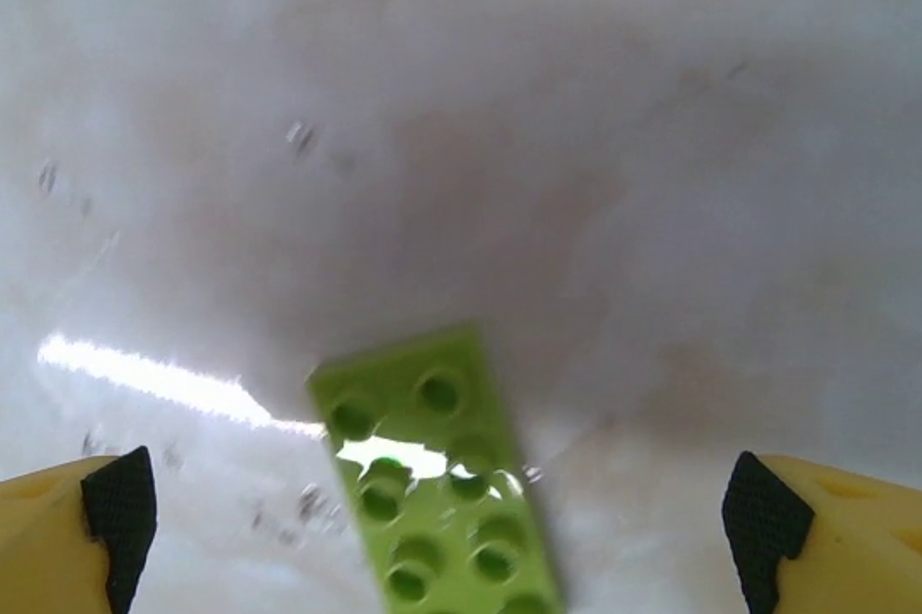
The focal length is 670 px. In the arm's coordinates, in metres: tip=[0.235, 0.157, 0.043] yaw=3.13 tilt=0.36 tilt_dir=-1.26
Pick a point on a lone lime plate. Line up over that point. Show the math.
Lone lime plate: at (441, 494)
Spot straight below the gripper: (451, 424)
Error right in the picture ≈ -0.002 m
Error up in the picture ≈ -0.015 m
Picture right, in the arm's axes = (cos(yaw), sin(yaw)) = (cos(3.13), sin(3.13)) = (-1.000, 0.012)
Picture up, in the arm's axes = (-sin(yaw), cos(yaw)) = (-0.012, -1.000)
Move = error right × picture right + error up × picture up = -0.002 × (-1.000, 0.012) + (-0.015) × (-0.012, -1.000) = (0.002, 0.015) m
Goal = tip + move = (0.235, 0.157) + (0.002, 0.015) = (0.237, 0.172) m
Length of the move = √(0.002² + 0.015²) = 0.015 m
Lined up to begin with (within 0.02 m)? 0.015 < 0.02, so yes
